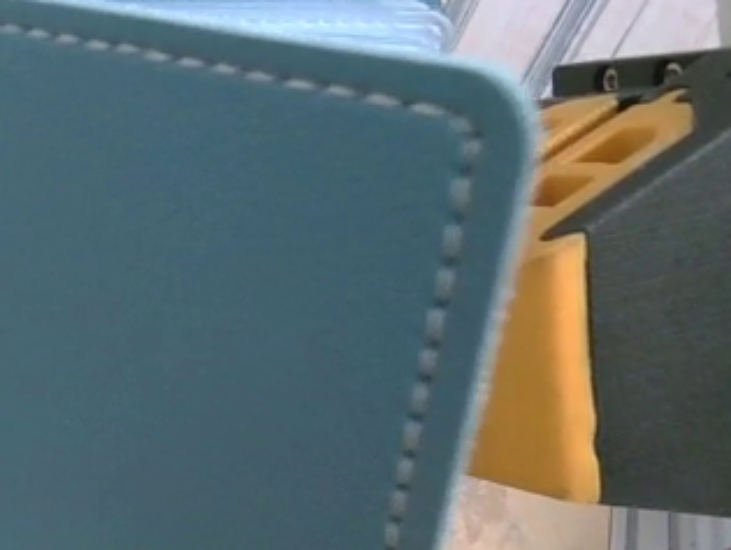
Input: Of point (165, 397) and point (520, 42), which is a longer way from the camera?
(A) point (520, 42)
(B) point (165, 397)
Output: A
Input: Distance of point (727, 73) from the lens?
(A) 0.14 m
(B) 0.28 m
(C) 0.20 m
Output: A
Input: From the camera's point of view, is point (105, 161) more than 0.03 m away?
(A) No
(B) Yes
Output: B
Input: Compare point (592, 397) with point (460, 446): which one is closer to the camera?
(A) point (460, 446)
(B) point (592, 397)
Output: A
